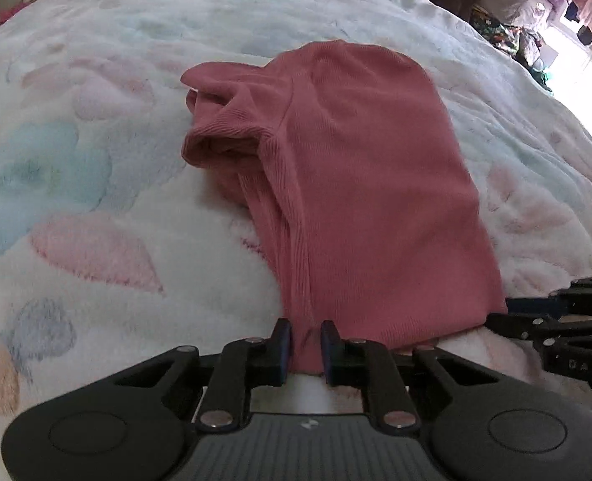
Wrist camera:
Depth to the small dusty-red ribbed garment at pixel (361, 175), please. [m] Format: JSON
Answer:
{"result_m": 0.201}
Depth to the flowered blanket at pixel (77, 210), please. [m] Format: JSON
Answer:
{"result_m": 0.180}
Depth to the surface at (76, 113), please. [m] Format: JSON
Answer:
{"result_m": 0.232}
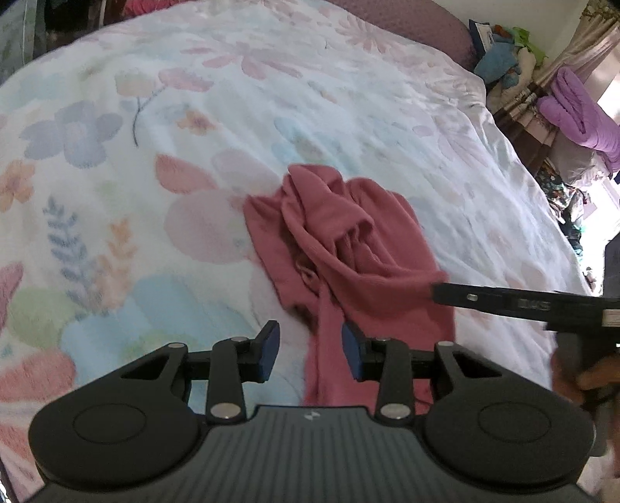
Depth to the surface at (111, 146), please. [m] Format: JSON
Answer:
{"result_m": 0.302}
Depth to the floral bedspread at pixel (155, 115), please. [m] Format: JSON
Answer:
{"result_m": 0.363}
Depth to the surface at (340, 295), please. [m] Format: JSON
Answer:
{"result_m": 0.268}
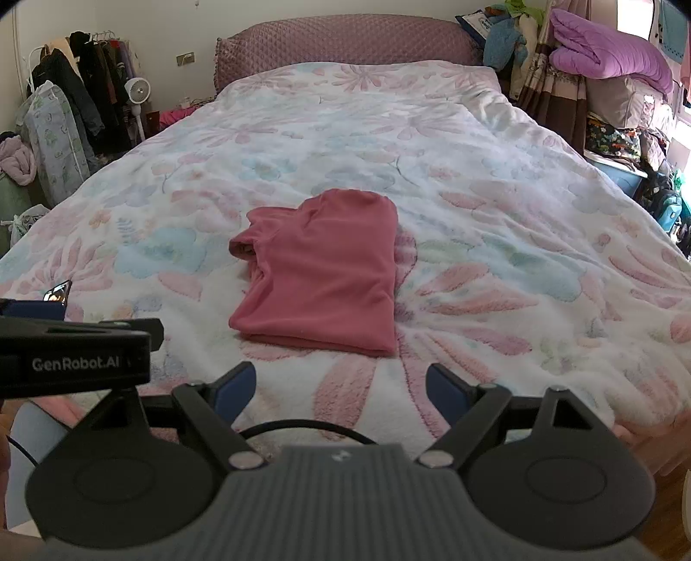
Depth to the pink garment at pixel (321, 272), please. [m] Format: JSON
Answer:
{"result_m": 0.409}
Depth to the surface at (386, 401), please. [m] Format: JSON
Answer:
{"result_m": 0.288}
Depth to the surface at (230, 276), please. [m] Format: JSON
Answer:
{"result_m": 0.451}
